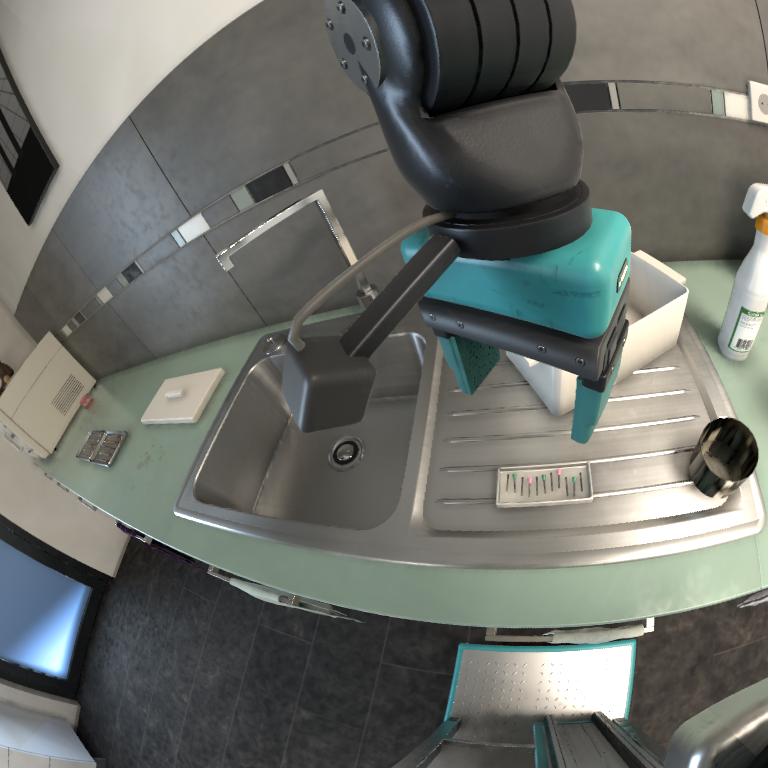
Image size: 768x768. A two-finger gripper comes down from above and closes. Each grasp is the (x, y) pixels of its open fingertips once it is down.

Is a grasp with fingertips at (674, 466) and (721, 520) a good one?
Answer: No

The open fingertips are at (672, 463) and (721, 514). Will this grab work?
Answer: No

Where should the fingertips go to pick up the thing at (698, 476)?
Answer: [[682, 453], [729, 505]]

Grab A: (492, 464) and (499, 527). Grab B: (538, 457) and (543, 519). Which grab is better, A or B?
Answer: B

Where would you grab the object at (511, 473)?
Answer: [[543, 460], [545, 515]]

